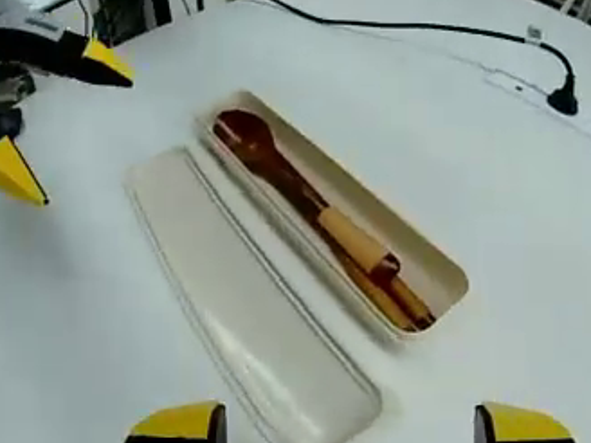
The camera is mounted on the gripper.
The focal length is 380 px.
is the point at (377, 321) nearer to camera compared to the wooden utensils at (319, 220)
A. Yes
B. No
A
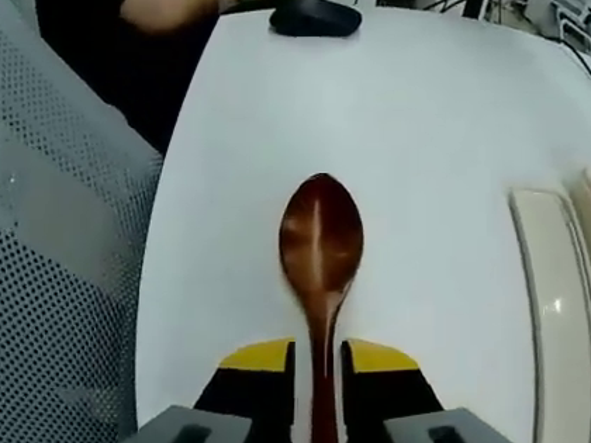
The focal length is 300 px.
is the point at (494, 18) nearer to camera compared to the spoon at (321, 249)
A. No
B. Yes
A
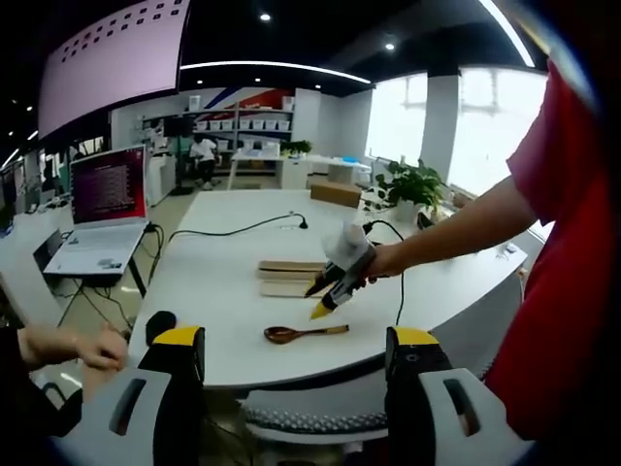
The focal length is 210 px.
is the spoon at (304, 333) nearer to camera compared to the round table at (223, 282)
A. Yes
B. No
A
